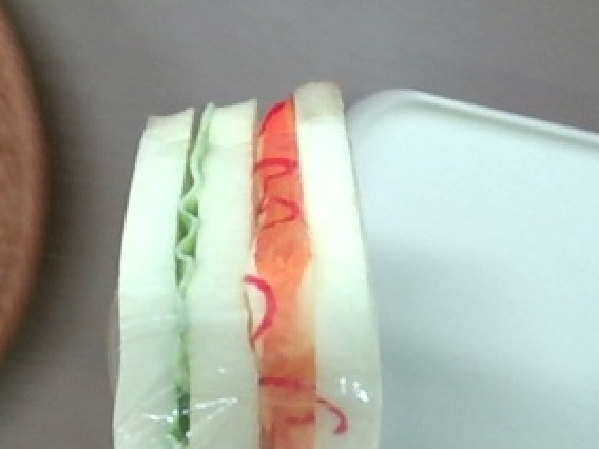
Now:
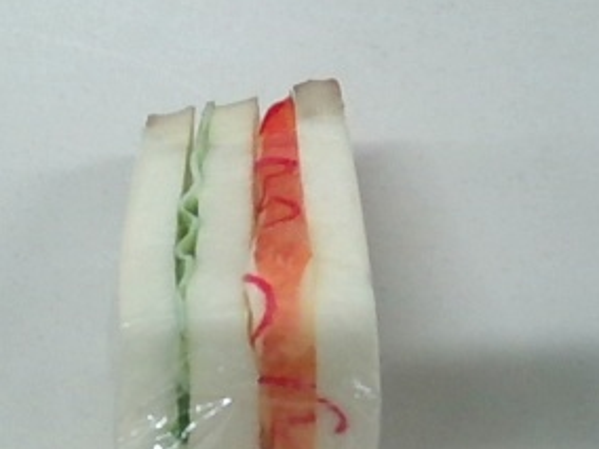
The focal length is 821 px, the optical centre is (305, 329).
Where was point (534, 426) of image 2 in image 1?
out of view
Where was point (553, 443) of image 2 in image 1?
out of view
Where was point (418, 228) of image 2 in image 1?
out of view
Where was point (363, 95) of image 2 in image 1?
out of view
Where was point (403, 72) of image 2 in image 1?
out of view
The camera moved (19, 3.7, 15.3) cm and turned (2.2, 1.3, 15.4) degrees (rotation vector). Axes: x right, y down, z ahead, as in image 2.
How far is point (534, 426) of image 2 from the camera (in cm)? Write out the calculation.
In image 1: out of view, so can't triangulate
Depth ≈ 25.3 cm
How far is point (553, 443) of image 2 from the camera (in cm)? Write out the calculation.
In image 1: out of view, so can't triangulate
Depth ≈ 25.4 cm
